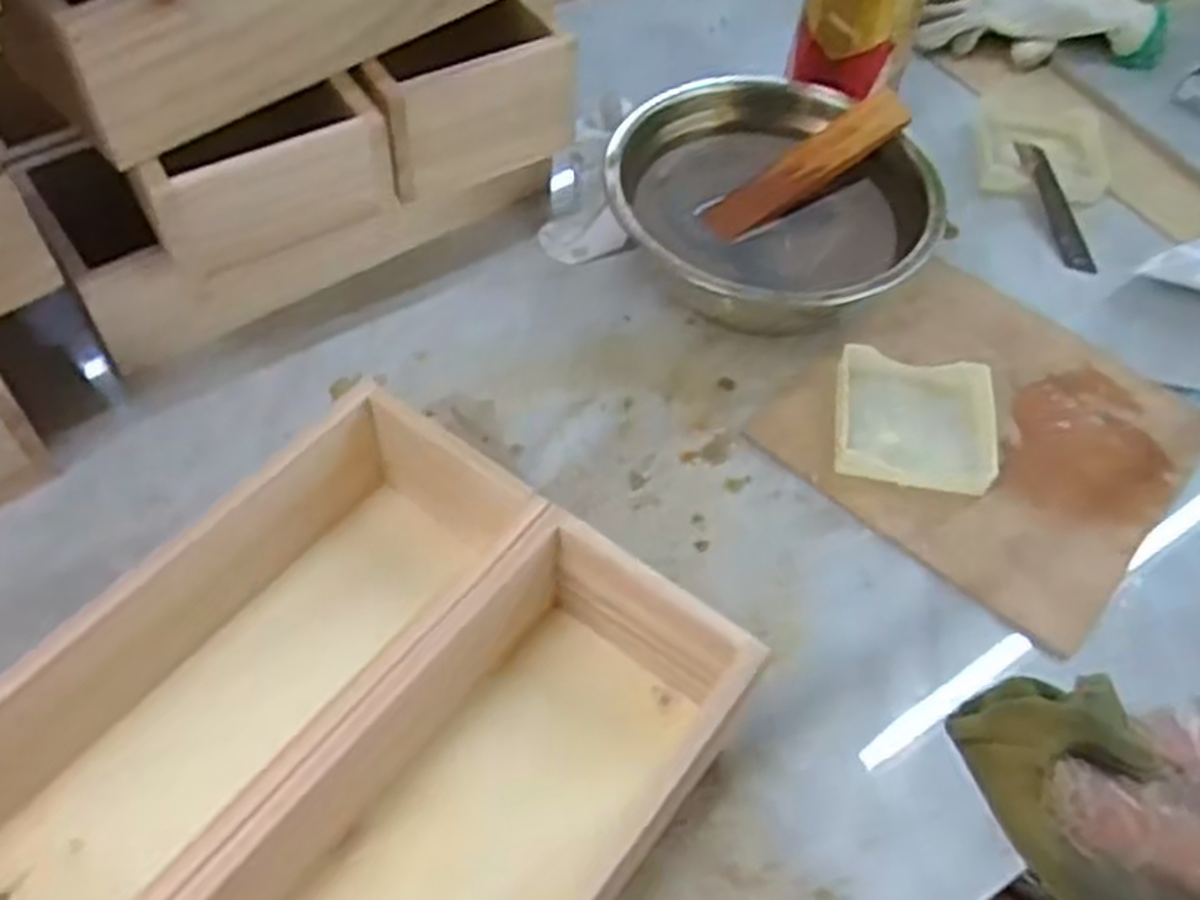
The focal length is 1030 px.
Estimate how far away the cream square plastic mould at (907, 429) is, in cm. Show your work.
Endpoints: (835, 419), (996, 419)
Actual span: about 8.0 cm
Span in pixels = 996 - 835 = 161 px
Depth = focal length * actual span / span in pixels = 1030 * 8.0 / 161 = 51.2 cm
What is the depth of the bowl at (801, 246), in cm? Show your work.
Endpoints: (607, 198), (946, 200)
Actual span: about 18.5 cm
Span in pixels = sqrt((946 - 607)^2 + (200 - 198)^2) = 339 px
Depth = focal length * actual span / span in pixels = 1030 * 18.5 / 339 = 56.2 cm
